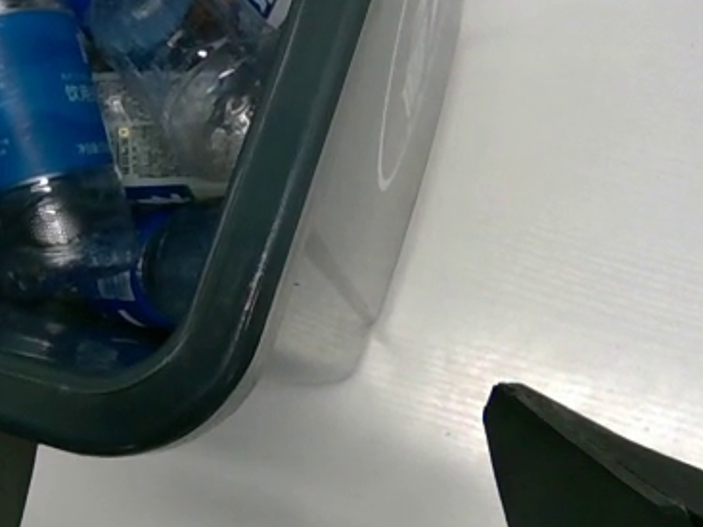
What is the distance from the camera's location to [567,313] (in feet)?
1.419

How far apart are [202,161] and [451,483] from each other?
0.231 metres

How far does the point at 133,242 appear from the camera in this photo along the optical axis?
31.4 centimetres

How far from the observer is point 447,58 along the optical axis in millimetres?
413

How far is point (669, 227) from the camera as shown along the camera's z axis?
1.433 feet

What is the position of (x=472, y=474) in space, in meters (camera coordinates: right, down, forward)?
(0.066, 0.116, 0.419)

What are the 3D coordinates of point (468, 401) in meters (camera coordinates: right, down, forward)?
(0.065, 0.077, 0.428)

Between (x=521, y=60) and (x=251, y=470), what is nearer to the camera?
(x=251, y=470)

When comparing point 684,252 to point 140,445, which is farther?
point 684,252

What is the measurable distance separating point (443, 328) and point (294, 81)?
0.341 metres

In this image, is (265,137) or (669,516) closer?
(669,516)

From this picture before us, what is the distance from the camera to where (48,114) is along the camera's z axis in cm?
28.6

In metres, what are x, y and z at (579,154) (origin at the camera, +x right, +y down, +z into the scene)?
(0.130, -0.063, 0.452)

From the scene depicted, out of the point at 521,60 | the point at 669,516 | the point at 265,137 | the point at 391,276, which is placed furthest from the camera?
the point at 521,60

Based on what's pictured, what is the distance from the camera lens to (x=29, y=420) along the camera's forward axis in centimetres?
10.5

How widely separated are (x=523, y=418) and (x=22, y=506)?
0.092m

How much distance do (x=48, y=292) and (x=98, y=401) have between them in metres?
0.213

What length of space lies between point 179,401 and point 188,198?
0.230m

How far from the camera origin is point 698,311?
425 mm

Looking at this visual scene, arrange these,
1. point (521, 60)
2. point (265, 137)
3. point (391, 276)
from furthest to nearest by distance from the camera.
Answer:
point (521, 60) → point (391, 276) → point (265, 137)

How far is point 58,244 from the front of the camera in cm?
29.2

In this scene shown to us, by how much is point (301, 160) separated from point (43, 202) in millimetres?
214

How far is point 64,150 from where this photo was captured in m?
0.289
